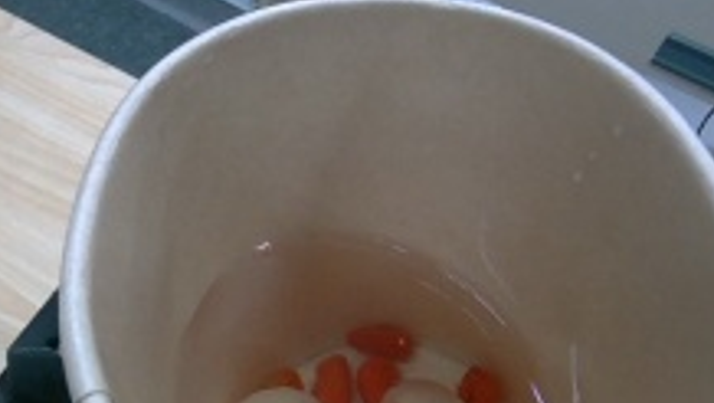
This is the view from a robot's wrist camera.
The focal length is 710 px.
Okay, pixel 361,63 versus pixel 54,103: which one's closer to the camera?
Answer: Pixel 361,63.
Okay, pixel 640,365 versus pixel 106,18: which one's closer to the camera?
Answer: Pixel 640,365.
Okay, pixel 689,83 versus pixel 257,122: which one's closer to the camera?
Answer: Pixel 257,122.
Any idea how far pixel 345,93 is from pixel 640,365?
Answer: 5.6 centimetres.
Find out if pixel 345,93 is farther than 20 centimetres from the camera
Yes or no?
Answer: No.
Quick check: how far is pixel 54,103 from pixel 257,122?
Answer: 37.3 centimetres.
